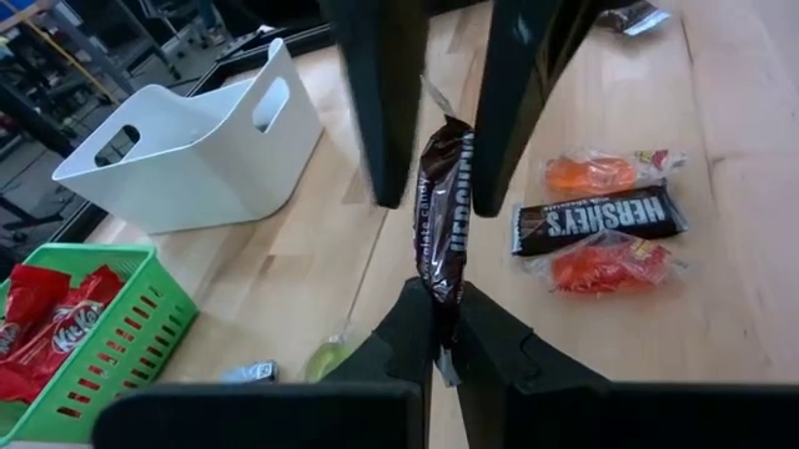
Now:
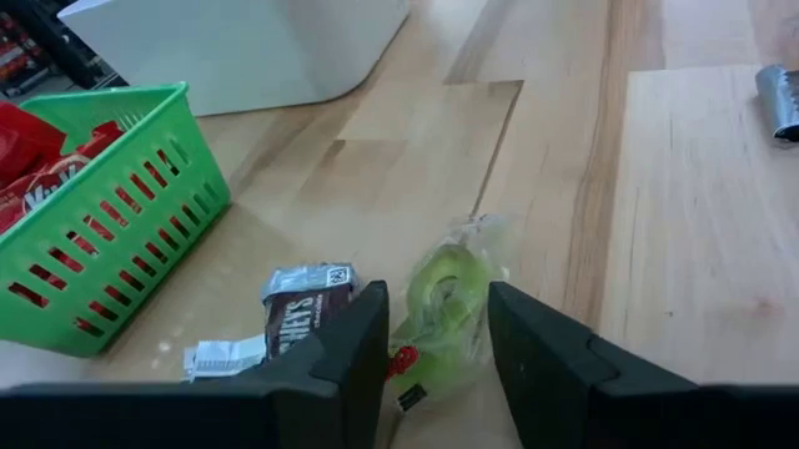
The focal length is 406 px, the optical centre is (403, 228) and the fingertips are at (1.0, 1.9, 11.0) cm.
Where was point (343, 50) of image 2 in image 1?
[265, 185]
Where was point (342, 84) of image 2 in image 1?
[269, 206]
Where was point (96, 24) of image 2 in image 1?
[86, 182]
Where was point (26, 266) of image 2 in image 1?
[66, 394]
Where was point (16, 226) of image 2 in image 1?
[59, 372]
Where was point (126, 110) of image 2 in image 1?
[114, 258]
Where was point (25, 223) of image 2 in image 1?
[64, 370]
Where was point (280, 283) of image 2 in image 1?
[228, 379]
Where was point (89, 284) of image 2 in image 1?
[104, 396]
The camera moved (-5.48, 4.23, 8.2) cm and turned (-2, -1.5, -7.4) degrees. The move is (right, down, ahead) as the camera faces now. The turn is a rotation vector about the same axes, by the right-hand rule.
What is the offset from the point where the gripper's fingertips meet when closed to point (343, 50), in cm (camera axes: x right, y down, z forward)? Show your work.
In image 1: (265, 185)
Lens distortion: small
Corrected for the turn = (265, 185) rotated by (2, 1.5, 7.4) degrees = (284, 154)
Disparity in y = 154 - 50 = 104 px
Pixels from centre = 154 - 228 = -74 px
Depth = (focal length * move down - pixels from centre * move ahead) / disparity = (406 * 4.23 - (-74) * 8.2) / 104 = (1717.38 - (-606.8)) / 104 = 2324.18 / 104 = 22.3 cm
Right of the camera = (x - centre x) * depth / focal length = (343 - 403) * 22.3 / 406 = -3.3 cm
Down from the camera = (y - centre y) * depth / focal length = (50 - 228) * 22.3 / 406 = -9.8 cm
Offset = (right, down, depth) - fingertips = (-3.3, -9.8, 22.3) - (1.0, 1.9, 11.0) = (-4.3, -11.7, 11.3) cm
Between the fingers? no
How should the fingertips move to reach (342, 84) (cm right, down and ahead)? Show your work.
In image 1: (269, 206)
Lens distortion: small
Corrected for the turn = (269, 206) rotated by (2, 1.5, 7.4) degrees = (285, 176)
Disparity in y = 176 - 84 = 92 px
Pixels from centre = 176 - 228 = -52 px
Depth = (focal length * move down - pixels from centre * move ahead) / disparity = (406 * 4.23 - (-52) * 8.2) / 92 = (1717.38 - (-426.4)) / 92 = 2143.78 / 92 = 23.3 cm
Right of the camera = (x - centre x) * depth / focal length = (342 - 403) * 23.3 / 406 = -3.5 cm
Down from the camera = (y - centre y) * depth / focal length = (84 - 228) * 23.3 / 406 = -8.3 cm
Offset = (right, down, depth) - fingertips = (-3.5, -8.3, 23.3) - (1.0, 1.9, 11.0) = (-4.5, -10.2, 12.3) cm
Between the fingers? no
